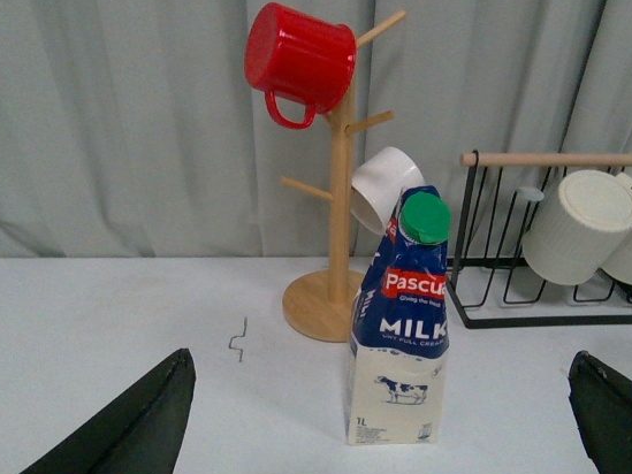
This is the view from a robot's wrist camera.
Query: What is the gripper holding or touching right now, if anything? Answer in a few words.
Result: Nothing, it is empty.
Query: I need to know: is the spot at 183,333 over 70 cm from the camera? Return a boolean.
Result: False
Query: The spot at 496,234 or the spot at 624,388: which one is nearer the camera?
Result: The spot at 624,388.
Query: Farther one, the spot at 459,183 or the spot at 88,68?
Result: The spot at 459,183.
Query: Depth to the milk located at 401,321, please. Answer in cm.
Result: 29 cm.
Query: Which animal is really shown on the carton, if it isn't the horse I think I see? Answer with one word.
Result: Cow
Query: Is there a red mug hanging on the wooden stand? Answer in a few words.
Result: Yes, near the top.
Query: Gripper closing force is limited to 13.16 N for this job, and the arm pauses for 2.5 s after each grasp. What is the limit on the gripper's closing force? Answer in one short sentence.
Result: The closing force is limited to 13.16 N.
